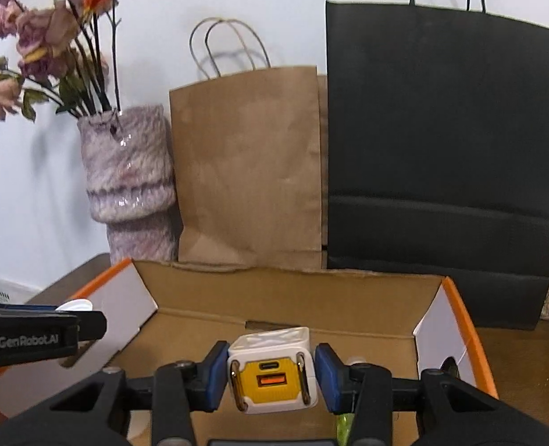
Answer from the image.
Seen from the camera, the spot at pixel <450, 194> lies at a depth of 286 millimeters.
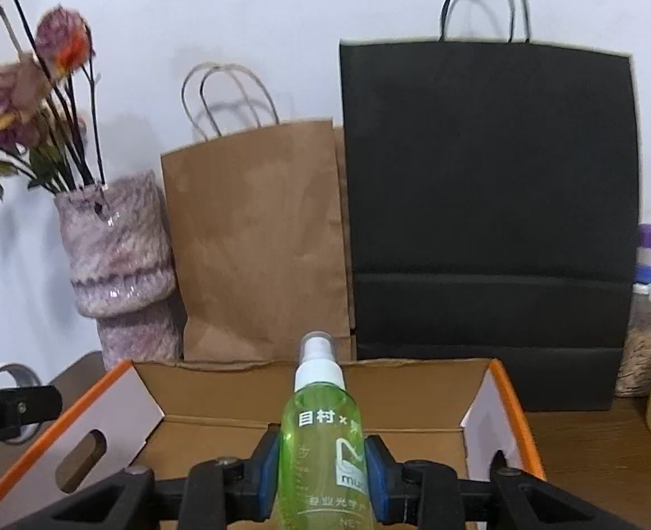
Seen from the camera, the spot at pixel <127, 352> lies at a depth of 450 millimeters.
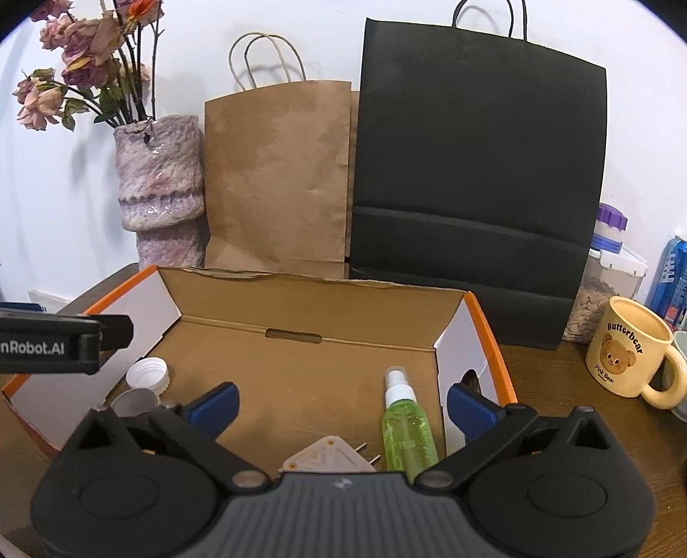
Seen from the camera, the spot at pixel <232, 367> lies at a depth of 283 millimeters.
